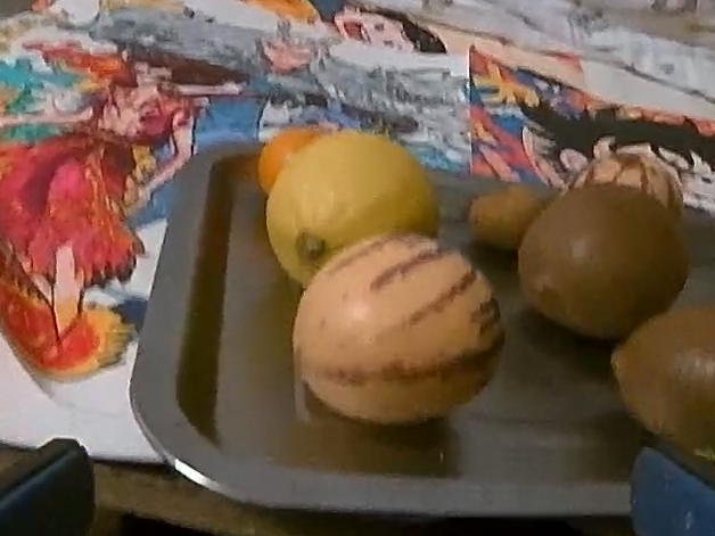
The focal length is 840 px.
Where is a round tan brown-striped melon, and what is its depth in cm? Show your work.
Position in the image: (396, 329)
Edge pixels: (294, 329), (501, 329)
Span in the image = 501 - 294 = 207 px
Real span: about 5.3 cm
Depth = focal length * real span / span in the image = 840 * 5.3 / 207 = 21.5 cm
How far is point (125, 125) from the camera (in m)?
0.354
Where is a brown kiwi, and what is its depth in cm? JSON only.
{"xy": [605, 262], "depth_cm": 27.6}
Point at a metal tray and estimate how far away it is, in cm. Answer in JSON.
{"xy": [548, 442], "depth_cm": 24.0}
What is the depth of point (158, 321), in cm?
22.6
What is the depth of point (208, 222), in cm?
29.2
